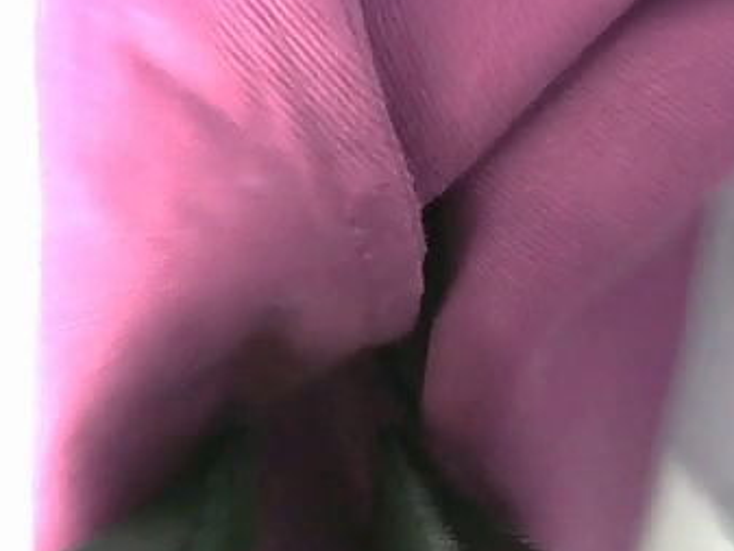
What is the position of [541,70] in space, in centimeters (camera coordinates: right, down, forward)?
(1.8, -2.1, 9.1)

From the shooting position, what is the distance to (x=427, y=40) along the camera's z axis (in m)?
0.093

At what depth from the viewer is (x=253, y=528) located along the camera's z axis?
4.84 inches

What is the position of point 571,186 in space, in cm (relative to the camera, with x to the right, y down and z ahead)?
(2.2, -1.0, 9.6)

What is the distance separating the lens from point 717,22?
3.58 inches

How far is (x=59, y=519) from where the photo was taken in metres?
0.100

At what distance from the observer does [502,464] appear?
0.116m

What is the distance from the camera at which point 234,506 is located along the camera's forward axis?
0.109 meters

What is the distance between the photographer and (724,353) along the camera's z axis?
0.135 metres

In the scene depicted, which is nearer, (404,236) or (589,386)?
(404,236)

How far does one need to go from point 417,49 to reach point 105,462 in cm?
6.0

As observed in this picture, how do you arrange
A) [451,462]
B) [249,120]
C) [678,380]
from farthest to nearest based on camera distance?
[678,380] → [451,462] → [249,120]

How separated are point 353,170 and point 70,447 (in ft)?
0.152

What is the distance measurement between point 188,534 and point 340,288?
0.109ft

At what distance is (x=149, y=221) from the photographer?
0.309ft

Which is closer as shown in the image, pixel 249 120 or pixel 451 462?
pixel 249 120

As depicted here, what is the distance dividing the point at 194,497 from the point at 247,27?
0.183 ft

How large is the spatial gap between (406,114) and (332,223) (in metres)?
0.014

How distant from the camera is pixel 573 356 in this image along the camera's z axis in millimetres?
118

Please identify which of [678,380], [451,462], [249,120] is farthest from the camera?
[678,380]

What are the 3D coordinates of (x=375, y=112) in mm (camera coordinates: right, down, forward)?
(1, -17, 90)

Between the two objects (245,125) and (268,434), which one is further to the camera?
(268,434)

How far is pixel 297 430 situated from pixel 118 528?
0.038 m
